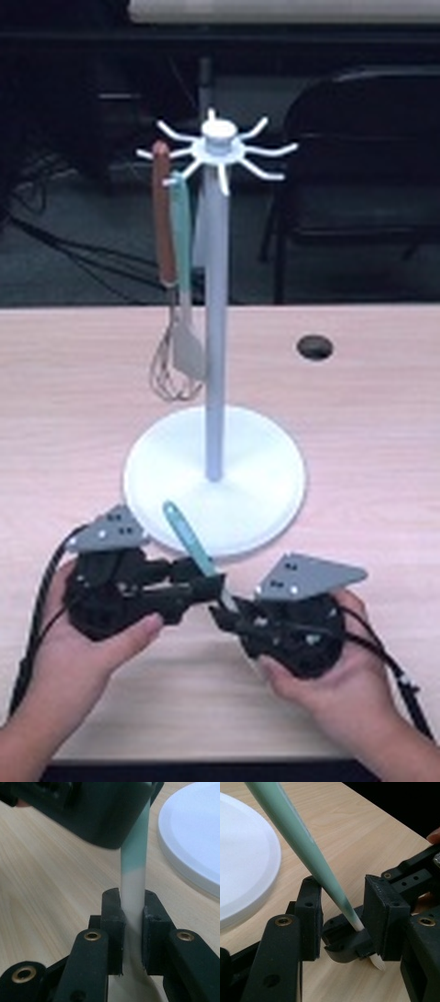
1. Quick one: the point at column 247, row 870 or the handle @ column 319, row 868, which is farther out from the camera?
point at column 247, row 870
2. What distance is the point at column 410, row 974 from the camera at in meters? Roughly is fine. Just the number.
0.08
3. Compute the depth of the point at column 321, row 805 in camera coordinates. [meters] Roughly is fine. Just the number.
0.36
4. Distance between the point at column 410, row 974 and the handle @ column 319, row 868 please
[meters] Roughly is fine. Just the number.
0.06
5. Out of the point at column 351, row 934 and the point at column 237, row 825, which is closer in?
point at column 351, row 934
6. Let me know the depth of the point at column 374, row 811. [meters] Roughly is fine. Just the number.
0.43
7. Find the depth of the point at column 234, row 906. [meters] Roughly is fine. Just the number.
0.17
